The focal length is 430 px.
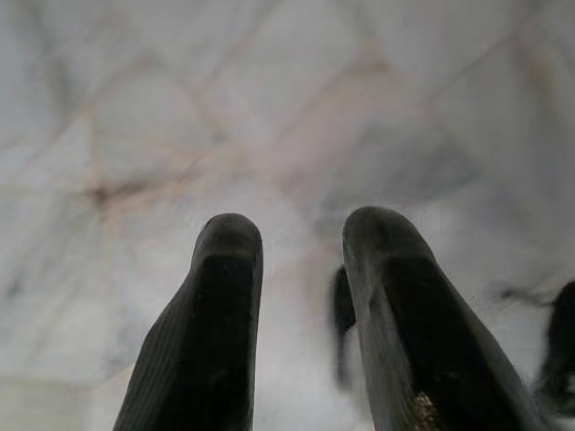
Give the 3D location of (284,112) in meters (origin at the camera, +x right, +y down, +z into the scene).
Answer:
(-0.004, -0.152, 0.634)

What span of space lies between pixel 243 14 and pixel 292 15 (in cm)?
7.5

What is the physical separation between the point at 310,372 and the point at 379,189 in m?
0.288

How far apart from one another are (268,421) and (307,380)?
88mm

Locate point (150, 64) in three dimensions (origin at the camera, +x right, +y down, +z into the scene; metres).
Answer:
(-0.215, -0.237, 0.662)

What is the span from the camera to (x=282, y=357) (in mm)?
636

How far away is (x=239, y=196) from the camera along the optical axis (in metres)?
0.639

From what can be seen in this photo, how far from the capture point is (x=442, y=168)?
24.34 inches

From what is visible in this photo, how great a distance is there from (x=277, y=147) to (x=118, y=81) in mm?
280

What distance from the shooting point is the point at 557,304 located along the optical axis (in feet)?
1.988

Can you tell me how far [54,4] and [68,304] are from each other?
1.791 feet

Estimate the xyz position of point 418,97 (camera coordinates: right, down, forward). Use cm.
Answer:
(18.8, -17.1, 62.0)

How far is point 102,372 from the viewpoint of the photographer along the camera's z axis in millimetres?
656

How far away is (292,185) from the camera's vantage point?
634 mm

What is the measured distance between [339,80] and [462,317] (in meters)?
0.599

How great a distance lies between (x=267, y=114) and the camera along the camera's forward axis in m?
0.636

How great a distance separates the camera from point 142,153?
0.650 m

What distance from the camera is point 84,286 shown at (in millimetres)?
658
